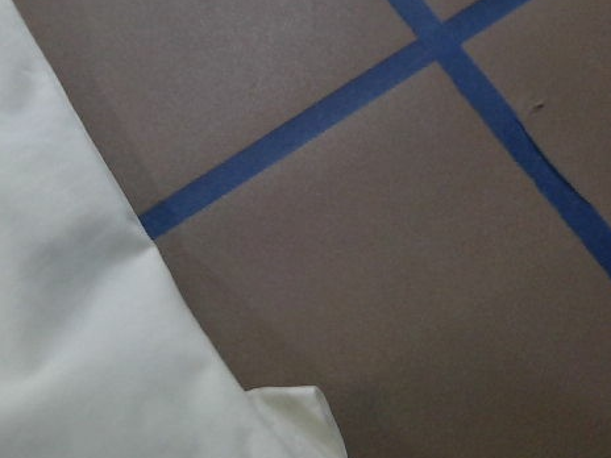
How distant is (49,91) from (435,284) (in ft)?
0.485

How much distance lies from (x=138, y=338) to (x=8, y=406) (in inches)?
1.73

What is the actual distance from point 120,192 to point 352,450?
4.31 inches

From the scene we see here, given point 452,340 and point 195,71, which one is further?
point 195,71

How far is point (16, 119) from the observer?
0.691ft

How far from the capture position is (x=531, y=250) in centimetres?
18.7

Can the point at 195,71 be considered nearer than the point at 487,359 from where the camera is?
No

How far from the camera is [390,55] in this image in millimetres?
207

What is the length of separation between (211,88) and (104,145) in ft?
0.135

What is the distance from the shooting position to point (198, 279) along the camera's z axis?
192 mm

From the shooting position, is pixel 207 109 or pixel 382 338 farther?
pixel 207 109

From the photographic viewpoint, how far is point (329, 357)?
0.183 metres

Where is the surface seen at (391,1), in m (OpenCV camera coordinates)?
(0.030, -0.078, 0.212)

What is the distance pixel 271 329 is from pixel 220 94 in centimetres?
8.2

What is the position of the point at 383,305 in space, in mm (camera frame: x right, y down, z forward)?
(24, 23, 185)

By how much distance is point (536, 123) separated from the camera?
197 mm

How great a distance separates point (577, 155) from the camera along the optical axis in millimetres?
193

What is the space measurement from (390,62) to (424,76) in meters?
0.013

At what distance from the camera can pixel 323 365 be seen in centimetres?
18.2

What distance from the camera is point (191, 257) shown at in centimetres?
19.4

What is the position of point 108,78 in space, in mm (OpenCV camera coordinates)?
(-69, -53, 213)
